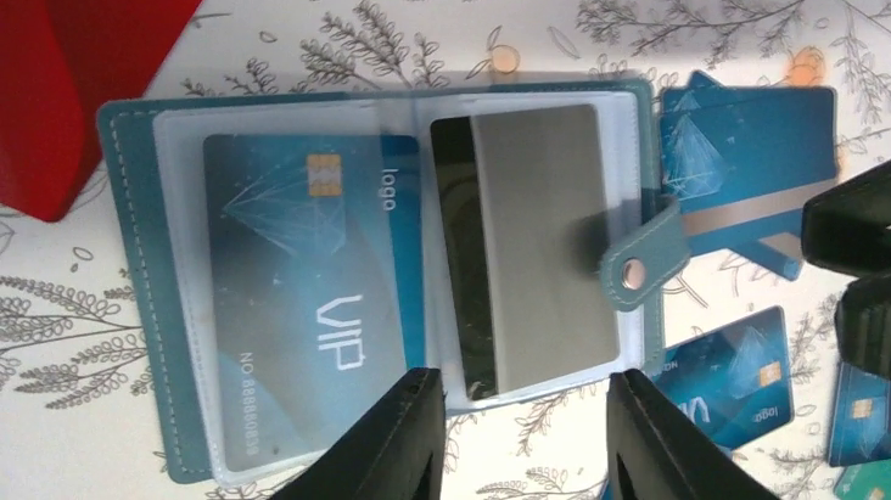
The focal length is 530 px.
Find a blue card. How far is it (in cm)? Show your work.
Position in the image: (746, 140)
Endpoints: (746, 88), (752, 242)
Size in the image = sqrt((752 - 746)^2 + (242 - 88)^2) = 154 px
Actual size ≈ 6.0 cm
Depth = focal length * actual size / size in the image = 530 * 6.0 / 154 = 20.6 cm
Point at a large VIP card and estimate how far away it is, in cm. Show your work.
Position in the image: (313, 196)
Endpoints: (214, 303), (421, 296)
Size in the image = sqrt((421 - 214)^2 + (303 - 296)^2) = 207 px
Actual size ≈ 5.3 cm
Depth = focal length * actual size / size in the image = 530 * 5.3 / 207 = 13.6 cm
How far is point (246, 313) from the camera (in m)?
0.13
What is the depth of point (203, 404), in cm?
13.3
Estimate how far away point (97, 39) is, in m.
0.13
